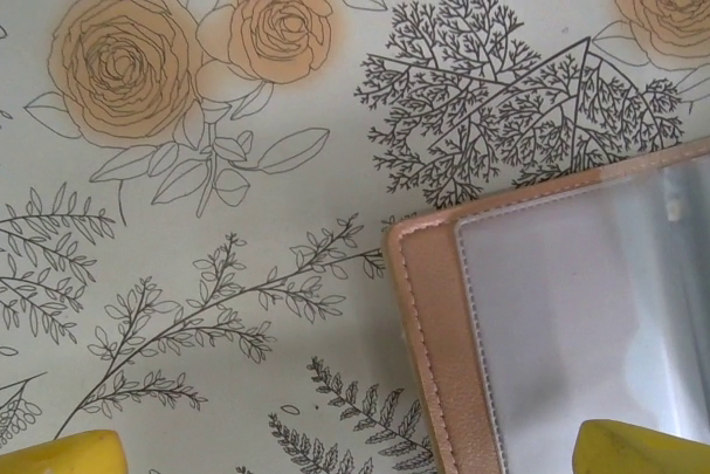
<question>camera image wise should i go up or down to be aiming at the wallet located at x=555, y=297
Tell me briefly.</question>
<answer>Up, as the camera sees it.</answer>
<question>which way to nudge the arm for the wallet located at x=555, y=297, left or right
Tell me briefly.</question>
<answer>Right, I think.</answer>
<question>How far from the camera would you say the wallet located at x=555, y=297 is? Tell me briefly.</question>
<answer>Around 123 mm.</answer>
